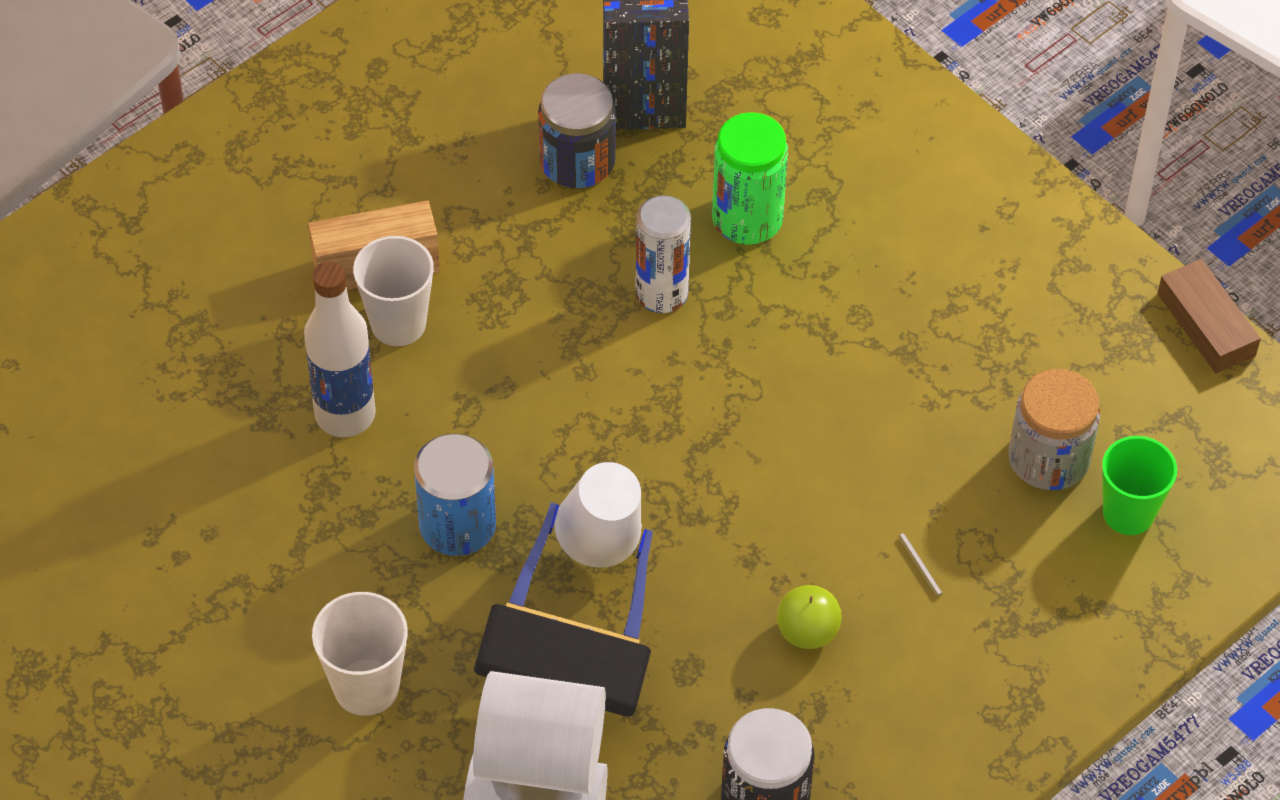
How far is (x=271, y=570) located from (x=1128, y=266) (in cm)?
92.3

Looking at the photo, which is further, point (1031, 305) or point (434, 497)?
point (1031, 305)

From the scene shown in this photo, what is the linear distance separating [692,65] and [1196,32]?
132.5 cm

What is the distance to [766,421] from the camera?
3.35 meters

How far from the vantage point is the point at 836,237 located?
3.47 meters

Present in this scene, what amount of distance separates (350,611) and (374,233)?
0.44 metres

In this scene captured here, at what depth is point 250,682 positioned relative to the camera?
3.18 m

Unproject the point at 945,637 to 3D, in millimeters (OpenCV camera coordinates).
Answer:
(289, 224, 3212)

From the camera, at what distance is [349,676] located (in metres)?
3.08

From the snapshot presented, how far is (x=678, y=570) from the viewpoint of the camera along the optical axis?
3251mm

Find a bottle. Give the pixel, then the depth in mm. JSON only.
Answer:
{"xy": [338, 357], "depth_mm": 3218}

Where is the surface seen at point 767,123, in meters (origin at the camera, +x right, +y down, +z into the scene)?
(0.127, -0.275, 3.382)

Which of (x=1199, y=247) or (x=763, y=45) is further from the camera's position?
(x=1199, y=247)

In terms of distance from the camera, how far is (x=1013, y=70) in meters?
4.66

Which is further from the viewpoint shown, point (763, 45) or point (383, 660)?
point (763, 45)

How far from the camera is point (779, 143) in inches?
132.61

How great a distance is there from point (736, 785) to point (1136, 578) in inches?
18.84

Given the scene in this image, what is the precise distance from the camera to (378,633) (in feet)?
10.35
